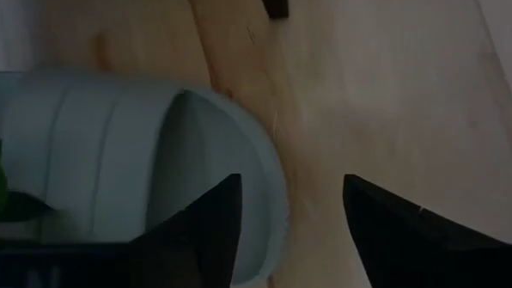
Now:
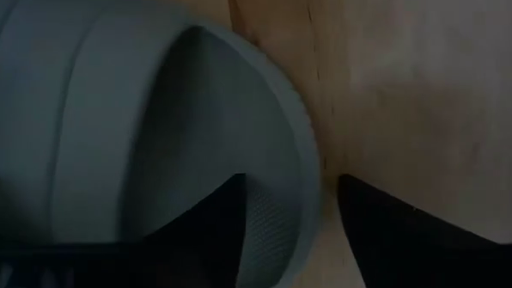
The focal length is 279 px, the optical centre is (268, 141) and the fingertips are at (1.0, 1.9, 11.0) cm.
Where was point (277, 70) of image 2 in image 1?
[249, 113]
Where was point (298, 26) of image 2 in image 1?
[259, 81]
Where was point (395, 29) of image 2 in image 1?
[326, 76]
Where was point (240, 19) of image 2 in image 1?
[216, 77]
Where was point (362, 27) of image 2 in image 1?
[303, 77]
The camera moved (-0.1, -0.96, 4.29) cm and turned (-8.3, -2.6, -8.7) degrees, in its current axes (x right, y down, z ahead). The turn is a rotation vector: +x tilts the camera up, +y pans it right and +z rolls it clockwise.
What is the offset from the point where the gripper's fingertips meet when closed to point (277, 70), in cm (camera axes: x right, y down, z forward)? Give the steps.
In image 1: (249, 113)
Lens distortion: small
Without the rotation = (249, 113) rotated by (8.3, 2.6, 8.7) degrees = (269, 70)
Shift in x = 269 - 277 = -8 px, too small to triangulate
Depth by eye ~ 10.8 cm
Right of the camera = (x - centre x) * depth / focal length = (277 - 268) * 10.8 / 279 = 0.3 cm
Down from the camera = (y - centre y) * depth / focal length = (70 - 141) * 10.8 / 279 = -2.7 cm
From the fingertips = (right, down, depth) - fingertips = (0.3, -2.7, 10.8) - (1.0, 1.9, 11.0) = (-0.7, -4.6, -0.2) cm
Would the fingertips close on that exact spot? no
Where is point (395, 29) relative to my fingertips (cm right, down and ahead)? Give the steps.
In image 1: (326, 76)
Lens distortion: small
Without the rotation = (326, 76) rotated by (8.3, 2.6, 8.7) degrees = (355, 42)
Shift in x = 355 - 395 = -40 px
Pixels from centre = 355 - 268 = 87 px
Depth = (focal length * move right - pixels from centre * move ahead) / shift = (279 * (-0.1) - 87 * 4.29) / (-40) = (-27.9 - 373.23) / (-40) = -401.13 / (-40) = 10.0 cm
Right of the camera = (x - centre x) * depth / focal length = (395 - 268) * 10.0 / 279 = 4.6 cm
Down from the camera = (y - centre y) * depth / focal length = (29 - 141) * 10.0 / 279 = -4.0 cm
From the fingertips = (right, down, depth) - fingertips = (4.6, -4.0, 10.0) - (1.0, 1.9, 11.0) = (3.6, -5.9, -1.0) cm
Would the fingertips close on that exact spot? no
